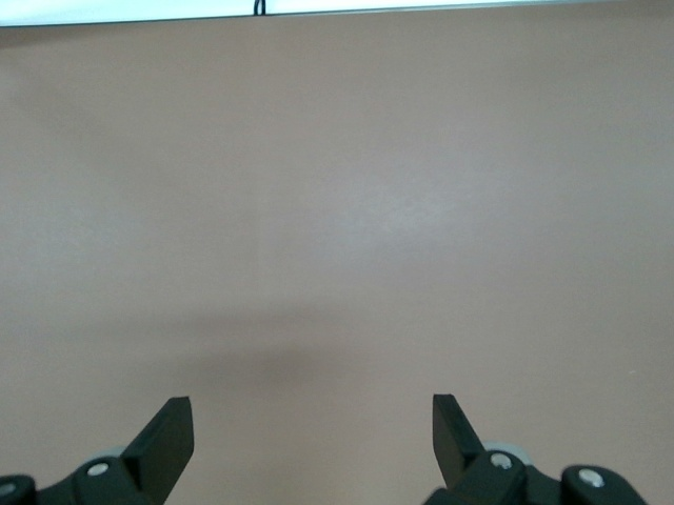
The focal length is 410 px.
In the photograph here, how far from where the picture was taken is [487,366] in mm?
638

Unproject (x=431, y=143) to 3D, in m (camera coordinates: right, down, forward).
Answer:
(0.143, -0.173, 0.635)

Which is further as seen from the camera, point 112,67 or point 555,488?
point 112,67

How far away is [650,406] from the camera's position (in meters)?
0.636

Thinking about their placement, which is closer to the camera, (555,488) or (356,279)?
(555,488)

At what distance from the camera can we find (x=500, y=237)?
0.636 metres

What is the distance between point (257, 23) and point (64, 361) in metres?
0.616

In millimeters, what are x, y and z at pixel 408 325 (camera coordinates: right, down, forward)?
(107, 112, 638)

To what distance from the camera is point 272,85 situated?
0.636 m

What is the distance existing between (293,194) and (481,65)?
0.356 meters

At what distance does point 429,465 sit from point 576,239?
42.5 cm

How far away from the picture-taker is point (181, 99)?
63.7 centimetres

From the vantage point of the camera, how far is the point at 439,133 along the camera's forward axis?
635 mm

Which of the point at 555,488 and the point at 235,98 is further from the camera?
the point at 235,98

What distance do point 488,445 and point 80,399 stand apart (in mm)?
652

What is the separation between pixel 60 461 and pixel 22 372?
15.3cm

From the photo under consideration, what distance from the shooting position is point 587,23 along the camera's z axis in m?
0.629

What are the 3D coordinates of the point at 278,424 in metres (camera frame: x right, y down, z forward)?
(-0.096, 0.269, 0.642)

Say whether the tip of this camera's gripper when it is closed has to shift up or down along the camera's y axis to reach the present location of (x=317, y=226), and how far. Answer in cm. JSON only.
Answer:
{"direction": "up", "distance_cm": 10.3}

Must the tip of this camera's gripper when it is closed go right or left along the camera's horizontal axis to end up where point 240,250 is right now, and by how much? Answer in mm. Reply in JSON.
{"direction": "left", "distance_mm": 144}

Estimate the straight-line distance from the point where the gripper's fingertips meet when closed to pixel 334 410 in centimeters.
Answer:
51.2

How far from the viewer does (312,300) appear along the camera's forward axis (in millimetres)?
640

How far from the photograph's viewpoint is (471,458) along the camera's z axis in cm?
11.2

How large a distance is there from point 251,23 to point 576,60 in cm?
51.2

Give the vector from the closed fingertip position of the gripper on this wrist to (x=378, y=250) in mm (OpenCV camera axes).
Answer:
(72, -65, 475)
